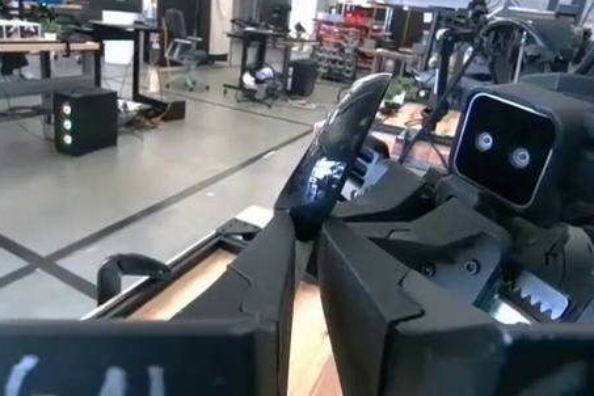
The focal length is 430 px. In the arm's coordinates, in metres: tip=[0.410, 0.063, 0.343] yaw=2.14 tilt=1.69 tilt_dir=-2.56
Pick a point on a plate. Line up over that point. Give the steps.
Plate: at (337, 139)
Going straight down, the gripper lands at: (310, 237)
Error right in the picture ≈ 0.003 m
Error up in the picture ≈ 0.001 m
Picture right, in the arm's axes = (cos(yaw), sin(yaw)) = (cos(2.14), sin(2.14)) = (-0.539, 0.842)
Picture up, in the arm's axes = (-sin(yaw), cos(yaw)) = (-0.842, -0.539)
Move = error right × picture right + error up × picture up = 0.003 × (-0.539, 0.842) + 0.001 × (-0.842, -0.539) = (-0.002, 0.002) m
Target = tip + move = (0.410, 0.063) + (-0.002, 0.002) = (0.408, 0.065) m
Distance to move = √((-0.002)² + 0.002²) = 0.003 m
Lined up before the move (within 0.02 m)? 0.003 < 0.02, so yes
